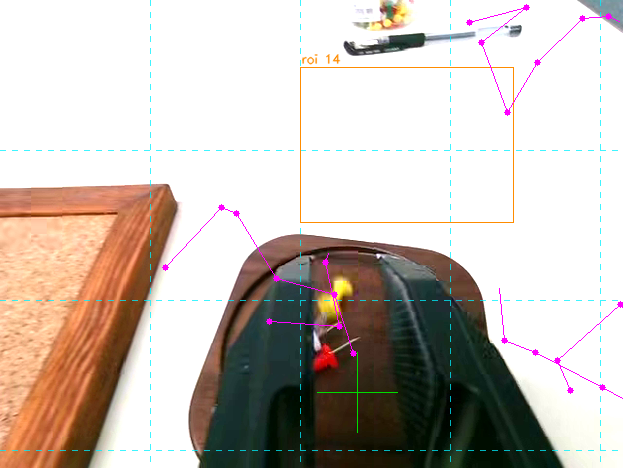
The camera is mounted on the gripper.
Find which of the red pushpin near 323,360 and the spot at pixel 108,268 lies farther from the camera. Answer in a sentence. Depth comparison of the red pushpin near 323,360 and the spot at pixel 108,268: the farther is the spot at pixel 108,268.
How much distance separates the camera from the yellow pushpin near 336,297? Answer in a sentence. The range from the camera to the yellow pushpin near 336,297 is 14.3 cm.
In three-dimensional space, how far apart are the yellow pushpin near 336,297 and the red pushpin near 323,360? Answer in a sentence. In the real scene, the yellow pushpin near 336,297 and the red pushpin near 323,360 are separated by 2.7 cm, point to point.
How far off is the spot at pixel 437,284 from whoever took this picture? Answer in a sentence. The camera is separated from the spot at pixel 437,284 by 7.7 cm.
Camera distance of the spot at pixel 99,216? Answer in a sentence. From where the picture was taken, the spot at pixel 99,216 is about 17.5 cm away.
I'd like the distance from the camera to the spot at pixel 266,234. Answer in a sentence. Relative to the camera, the spot at pixel 266,234 sits at a depth of 17.5 cm.
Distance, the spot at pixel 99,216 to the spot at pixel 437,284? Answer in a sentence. Between the spot at pixel 99,216 and the spot at pixel 437,284, the distance is 15.7 cm.
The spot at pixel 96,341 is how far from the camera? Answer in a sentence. The camera depth at the spot at pixel 96,341 is 12.8 cm.
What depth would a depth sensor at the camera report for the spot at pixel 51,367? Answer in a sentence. The spot at pixel 51,367 lies at roughly 12.2 cm from the camera.
